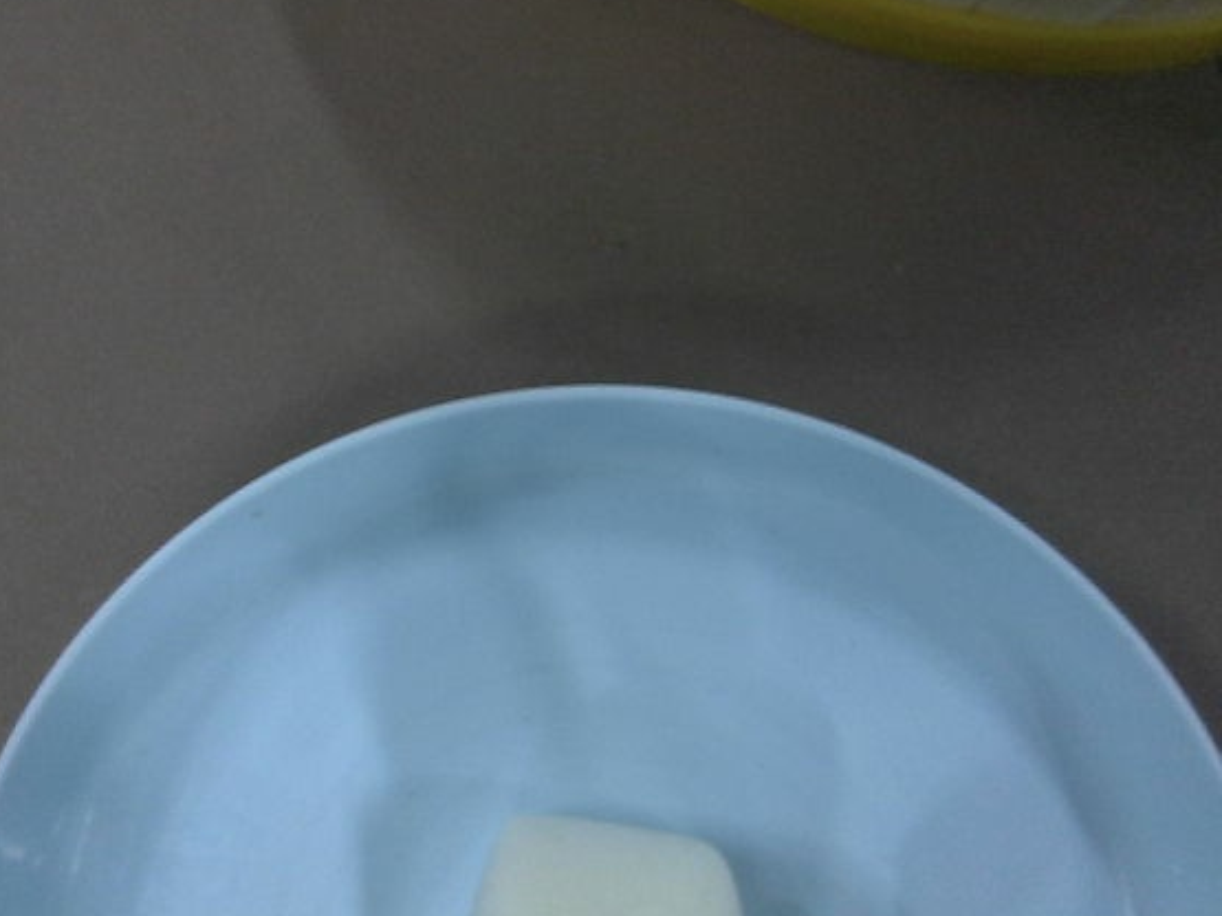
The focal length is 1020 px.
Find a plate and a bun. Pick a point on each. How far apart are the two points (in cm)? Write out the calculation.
Plate: pixel (542, 639), depth ≈ 15.6 cm
Bun: pixel (608, 901), depth ≈ 12.7 cm
Offset in the image plane ≈ 2.8 cm
Depth offset = 15.6 - 12.7 = 2.9 cm
Distance = sqrt(offset in the image plane^2 + depth offset^2) = sqrt(2.8^2 + 2.9^2) = 4.0 cm
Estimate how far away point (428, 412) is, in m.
0.139
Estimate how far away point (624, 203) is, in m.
0.159
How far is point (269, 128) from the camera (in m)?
0.161
